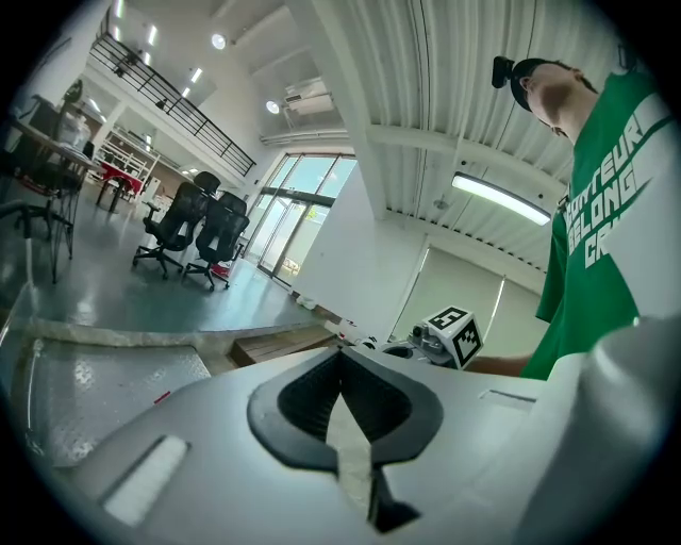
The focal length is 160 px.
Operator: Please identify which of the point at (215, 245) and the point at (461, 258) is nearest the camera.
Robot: The point at (215, 245)
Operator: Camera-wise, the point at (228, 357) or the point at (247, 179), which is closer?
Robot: The point at (228, 357)
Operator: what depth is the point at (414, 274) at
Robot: 9.5ft
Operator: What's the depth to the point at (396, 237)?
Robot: 10.3ft
